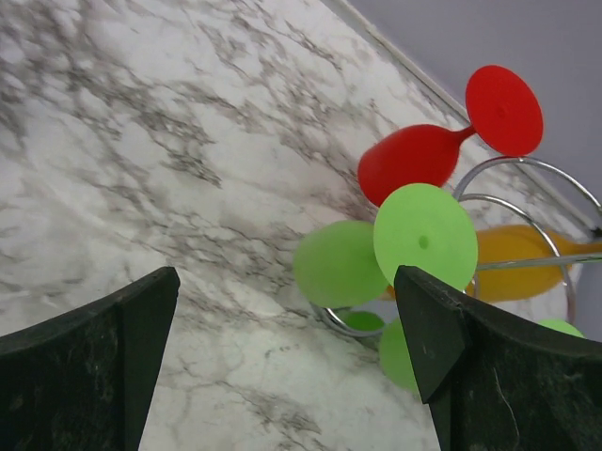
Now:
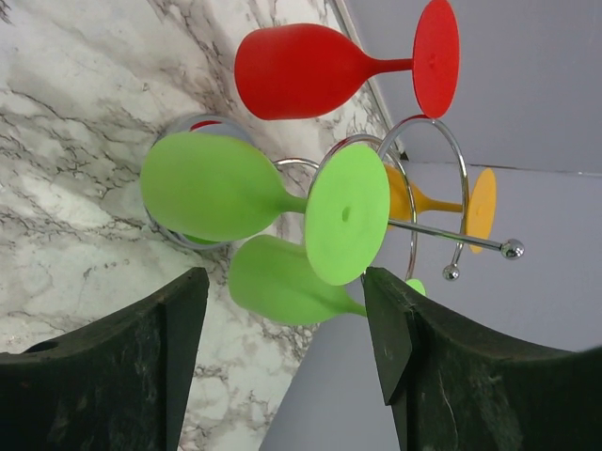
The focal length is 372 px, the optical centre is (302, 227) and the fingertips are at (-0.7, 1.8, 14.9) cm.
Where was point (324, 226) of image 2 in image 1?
[399, 251]
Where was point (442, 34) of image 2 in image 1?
[503, 88]
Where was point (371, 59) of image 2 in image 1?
[456, 132]
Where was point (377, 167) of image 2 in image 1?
[448, 200]
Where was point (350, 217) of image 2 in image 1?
[430, 245]
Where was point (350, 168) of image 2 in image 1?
[415, 202]
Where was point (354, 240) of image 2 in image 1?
[440, 265]
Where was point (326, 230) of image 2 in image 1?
[402, 255]
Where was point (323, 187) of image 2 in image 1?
[387, 219]
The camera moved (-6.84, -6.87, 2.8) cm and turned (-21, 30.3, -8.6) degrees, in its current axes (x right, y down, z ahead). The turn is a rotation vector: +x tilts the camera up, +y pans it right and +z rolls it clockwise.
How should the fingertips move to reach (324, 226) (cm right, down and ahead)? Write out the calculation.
Same point in image 1: (399, 251)
Lens distortion: small
With the camera's turn undone = (399, 251) rotated by (21, -30.3, 8.6) degrees = (202, 107)
Disparity in x = 202 - 324 = -122 px
Pixels from centre = 202 - 302 = -100 px
Depth = (focal length * move right - pixels from centre * move ahead) / disparity = (372 * (-6.84) - (-100) * 2.8) / (-122) = (-2544.48 - (-280)) / (-122) = -2264.48 / (-122) = 18.6 cm
Right of the camera = (x - centre x) * depth / focal length = (324 - 302) * 18.6 / 372 = 1.1 cm
Down from the camera = (y - centre y) * depth / focal length = (226 - 227) * 18.6 / 372 = -0.1 cm
Offset = (right, down, depth) - fingertips = (1.1, -0.1, 18.6) - (-0.7, 1.8, 14.9) = (1.8, -1.9, 3.7) cm
Between the fingers? no
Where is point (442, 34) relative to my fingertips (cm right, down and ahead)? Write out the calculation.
Same point in image 1: (503, 88)
Lens distortion: small
With the camera's turn undone = (503, 88) rotated by (21, -30.3, 8.6) degrees = (334, -42)
Disparity in x = 334 - 442 = -108 px
Pixels from centre = 334 - 302 = 32 px
Depth = (focal length * move right - pixels from centre * move ahead) / disparity = (372 * (-6.84) - 32 * 2.8) / (-108) = (-2544.48 - 89.6) / (-108) = -2634.08 / (-108) = 24.4 cm
Right of the camera ~ 9.3 cm
Down from the camera ~ -12.8 cm
Offset = (right, down, depth) - fingertips = (9.3, -12.8, 24.4) - (-0.7, 1.8, 14.9) = (10.0, -14.6, 9.5) cm
Between the fingers? no
